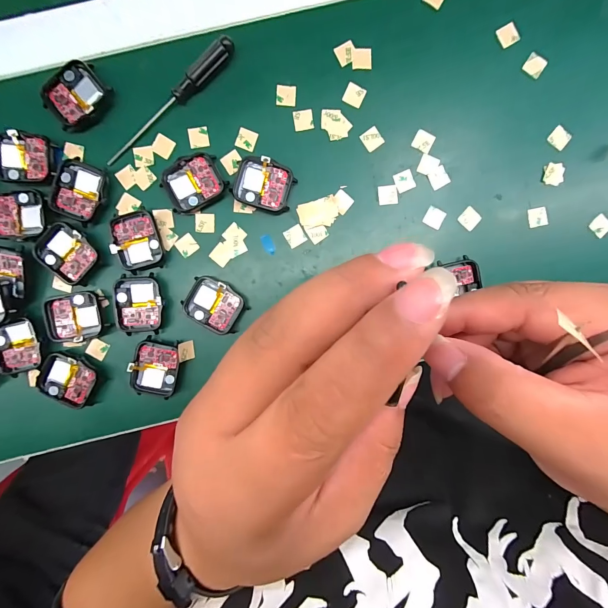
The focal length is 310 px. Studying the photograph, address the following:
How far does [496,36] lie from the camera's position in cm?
24.6

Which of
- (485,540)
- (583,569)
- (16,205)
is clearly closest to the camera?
(583,569)

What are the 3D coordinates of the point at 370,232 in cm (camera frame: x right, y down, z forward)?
(5.6, -6.0, 25.5)

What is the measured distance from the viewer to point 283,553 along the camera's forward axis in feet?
0.343

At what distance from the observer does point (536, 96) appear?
0.250 metres

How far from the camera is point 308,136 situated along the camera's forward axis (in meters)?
0.247

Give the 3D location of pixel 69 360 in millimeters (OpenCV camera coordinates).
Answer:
(-188, 45, 244)

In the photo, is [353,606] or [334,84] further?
[334,84]

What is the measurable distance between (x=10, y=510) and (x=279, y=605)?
531mm

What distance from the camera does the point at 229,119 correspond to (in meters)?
0.246

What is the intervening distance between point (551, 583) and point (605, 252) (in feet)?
0.830

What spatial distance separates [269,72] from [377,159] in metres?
0.110

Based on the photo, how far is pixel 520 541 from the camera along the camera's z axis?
173 millimetres

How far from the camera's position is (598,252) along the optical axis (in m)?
0.262

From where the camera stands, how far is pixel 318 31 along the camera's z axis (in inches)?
9.50

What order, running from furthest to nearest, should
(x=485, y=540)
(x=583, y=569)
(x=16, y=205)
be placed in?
1. (x=16, y=205)
2. (x=485, y=540)
3. (x=583, y=569)

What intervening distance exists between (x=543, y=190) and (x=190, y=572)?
35.2 centimetres

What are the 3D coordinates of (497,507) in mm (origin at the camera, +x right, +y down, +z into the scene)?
(122, 129, 193)

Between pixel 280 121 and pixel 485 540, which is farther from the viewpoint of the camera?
pixel 280 121

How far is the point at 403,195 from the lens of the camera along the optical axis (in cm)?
25.3

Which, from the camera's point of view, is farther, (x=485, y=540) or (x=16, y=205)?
(x=16, y=205)

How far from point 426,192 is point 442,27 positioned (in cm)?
13.1

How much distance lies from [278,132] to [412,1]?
0.488 ft
